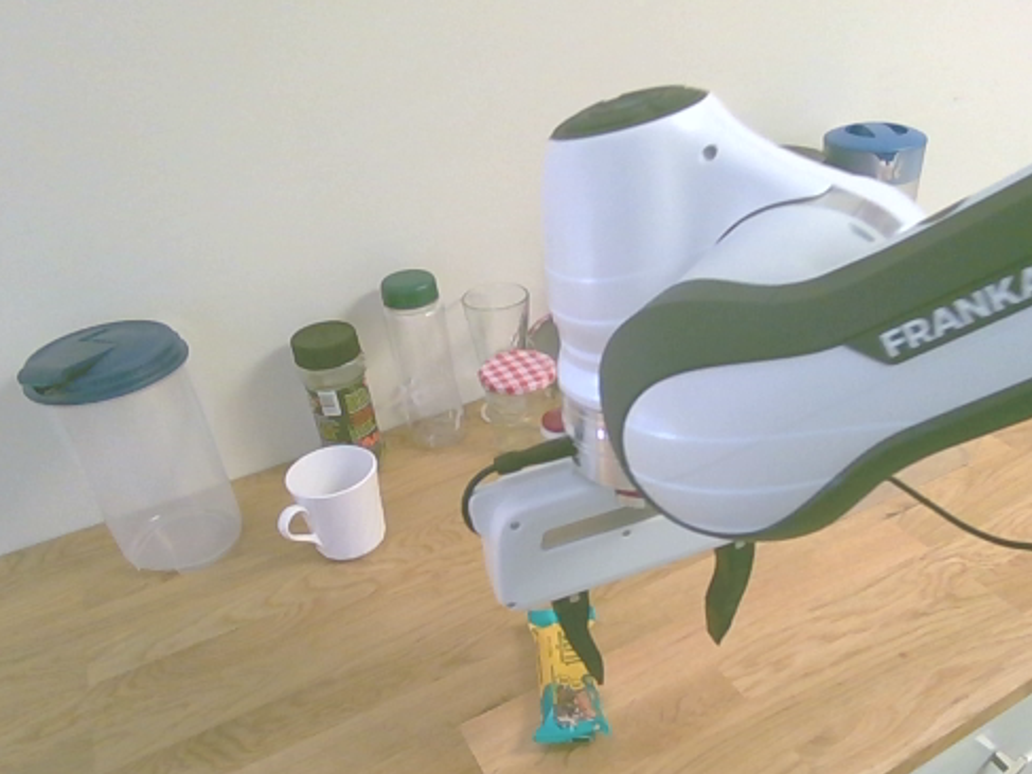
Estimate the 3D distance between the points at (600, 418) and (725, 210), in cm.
11.2
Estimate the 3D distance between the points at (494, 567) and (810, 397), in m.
0.240
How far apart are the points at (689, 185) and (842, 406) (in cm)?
13.4
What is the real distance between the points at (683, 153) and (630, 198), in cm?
2.6
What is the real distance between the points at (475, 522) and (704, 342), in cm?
21.9
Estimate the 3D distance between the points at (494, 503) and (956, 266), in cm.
27.0
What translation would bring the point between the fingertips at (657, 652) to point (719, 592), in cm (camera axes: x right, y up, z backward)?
3.6, 4.4, 3.1
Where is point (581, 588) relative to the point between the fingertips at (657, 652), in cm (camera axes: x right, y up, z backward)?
-5.2, 5.1, 7.2
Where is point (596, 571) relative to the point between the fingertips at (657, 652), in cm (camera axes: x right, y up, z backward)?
-4.3, 6.3, 8.7
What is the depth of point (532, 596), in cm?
46.9
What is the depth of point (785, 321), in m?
0.246
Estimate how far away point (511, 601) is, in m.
0.466
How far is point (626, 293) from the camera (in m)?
0.356
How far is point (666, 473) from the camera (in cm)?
28.2
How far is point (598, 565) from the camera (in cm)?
47.1
